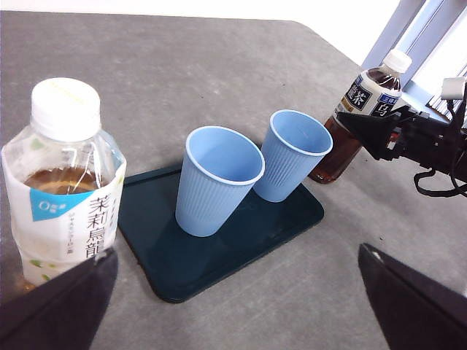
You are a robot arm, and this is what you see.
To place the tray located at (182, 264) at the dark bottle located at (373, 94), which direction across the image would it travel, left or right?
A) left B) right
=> B
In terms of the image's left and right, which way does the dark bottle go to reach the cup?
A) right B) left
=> B
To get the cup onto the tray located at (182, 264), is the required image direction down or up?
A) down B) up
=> A
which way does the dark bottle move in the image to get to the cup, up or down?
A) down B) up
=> A
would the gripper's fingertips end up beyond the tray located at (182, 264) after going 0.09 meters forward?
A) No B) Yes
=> A
